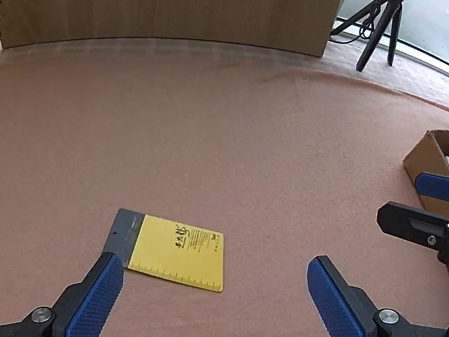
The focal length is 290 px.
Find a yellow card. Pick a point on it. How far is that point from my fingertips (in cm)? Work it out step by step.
Where the fingertips would meet: at (214, 251), depth ~ 13.1 cm
Yellow card: at (186, 254), depth ~ 22.9 cm
Ahead = object depth - fingertip depth = 22.9 - 13.1 = 9.8 cm
Right of the fingertips ~ -2.3 cm
Down from the fingertips ~ 2.9 cm
Distance = sqrt(ahead**2 + right**2 + down**2) = sqrt(9.8**2 + (-2.3)**2 + 2.9**2) = 10.5 cm
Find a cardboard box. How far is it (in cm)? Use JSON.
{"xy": [426, 158], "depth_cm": 29.4}
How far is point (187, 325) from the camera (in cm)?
19.8
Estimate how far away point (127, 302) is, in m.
0.200
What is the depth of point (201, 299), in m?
0.211
